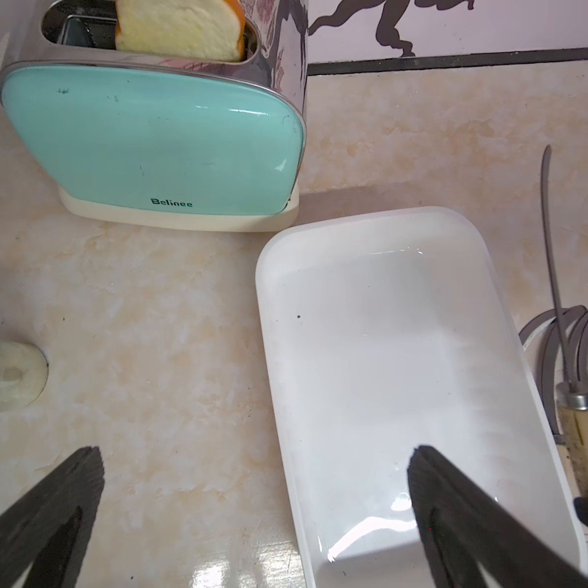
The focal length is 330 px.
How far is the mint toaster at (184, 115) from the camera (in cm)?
24.9
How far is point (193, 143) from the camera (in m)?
0.258
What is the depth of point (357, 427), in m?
0.358
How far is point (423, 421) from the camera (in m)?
0.365
